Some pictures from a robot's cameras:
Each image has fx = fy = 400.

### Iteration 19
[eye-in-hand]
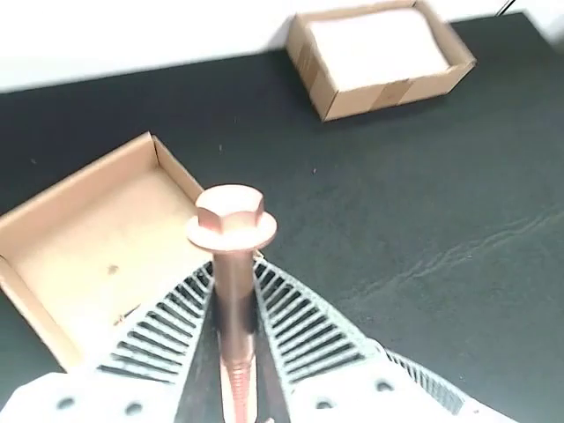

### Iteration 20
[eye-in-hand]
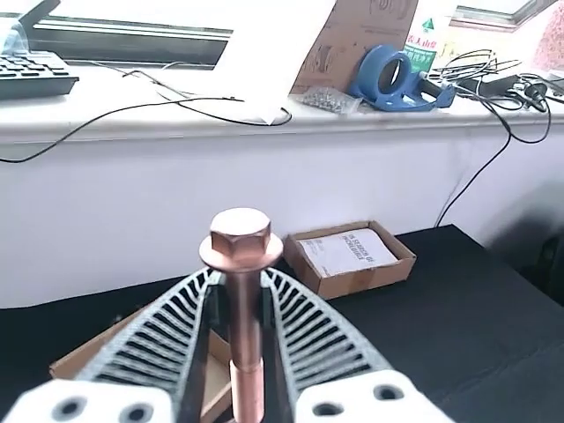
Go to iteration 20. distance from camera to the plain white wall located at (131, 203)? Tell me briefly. 57.2 cm or so.
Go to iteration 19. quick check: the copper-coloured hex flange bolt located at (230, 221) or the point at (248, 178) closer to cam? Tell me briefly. Going with the copper-coloured hex flange bolt located at (230, 221).

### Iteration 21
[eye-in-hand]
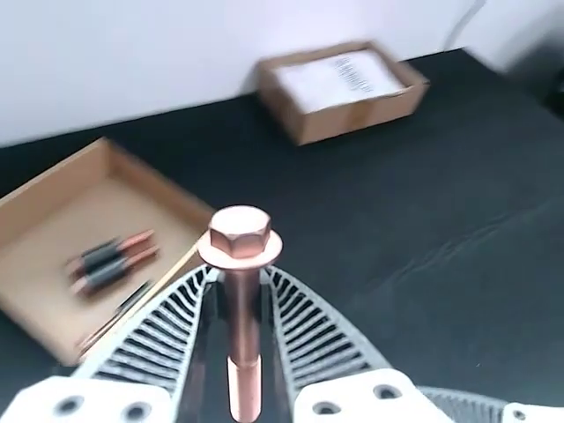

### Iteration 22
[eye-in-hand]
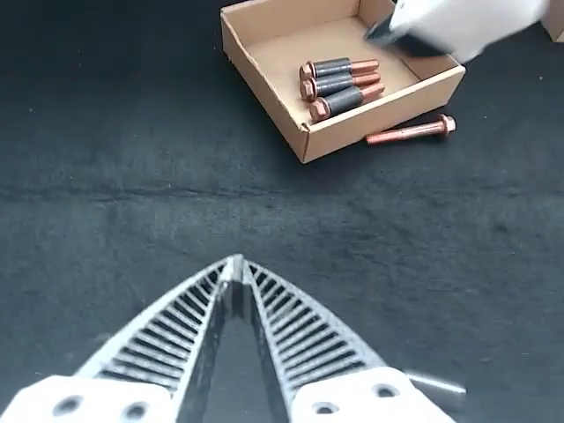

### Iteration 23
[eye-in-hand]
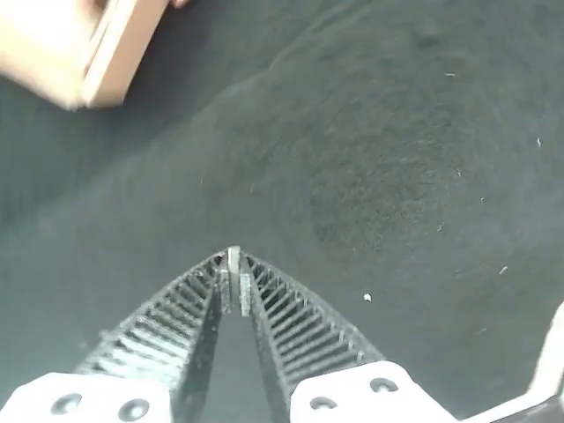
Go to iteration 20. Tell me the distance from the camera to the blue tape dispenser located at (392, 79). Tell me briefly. 66.7 cm, roughly.
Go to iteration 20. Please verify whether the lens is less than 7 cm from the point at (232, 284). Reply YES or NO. NO
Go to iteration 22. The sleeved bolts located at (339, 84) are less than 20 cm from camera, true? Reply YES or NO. NO
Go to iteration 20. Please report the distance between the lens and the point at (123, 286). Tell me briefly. Looks like 62.5 cm.
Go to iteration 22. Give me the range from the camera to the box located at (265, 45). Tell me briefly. Somewhere near 34.8 cm.
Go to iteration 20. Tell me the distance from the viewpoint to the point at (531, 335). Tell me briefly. Depth: 71.7 cm.
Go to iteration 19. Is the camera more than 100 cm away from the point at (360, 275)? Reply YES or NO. NO
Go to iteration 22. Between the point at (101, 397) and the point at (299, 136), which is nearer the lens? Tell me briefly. It looks like the point at (101, 397) is nearer.
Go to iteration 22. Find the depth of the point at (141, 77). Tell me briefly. Estimated at 31.9 cm.
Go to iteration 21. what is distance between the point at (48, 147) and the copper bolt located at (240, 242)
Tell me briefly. About 50.8 cm apart.
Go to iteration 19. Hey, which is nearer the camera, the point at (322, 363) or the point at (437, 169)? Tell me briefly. It looks like the point at (322, 363) is nearer.
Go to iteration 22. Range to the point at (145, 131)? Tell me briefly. Roughly 29.3 cm from the viewpoint.
